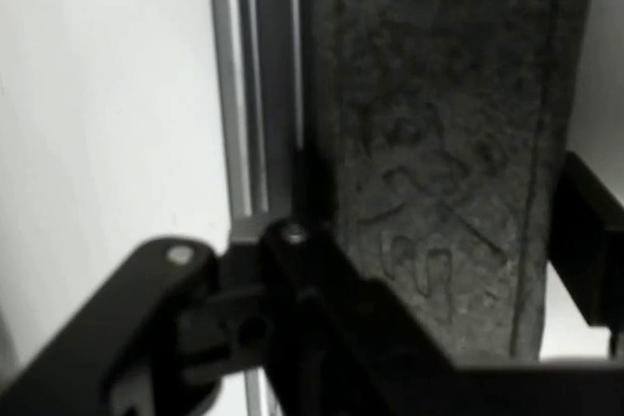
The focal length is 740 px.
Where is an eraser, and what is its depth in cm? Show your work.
Position in the image: (456, 1)
Edges: (309, 77), (568, 110)
Size in the image = √((568 − 309)² + (110 − 77)²) = 261 px
Physical size ≈ 4.8 cm
Depth = focal length × physical size / size in the image = 740 × 4.8 / 261 = 13.6 cm
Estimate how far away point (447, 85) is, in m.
0.135
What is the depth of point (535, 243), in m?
0.149
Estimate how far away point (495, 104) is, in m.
0.136
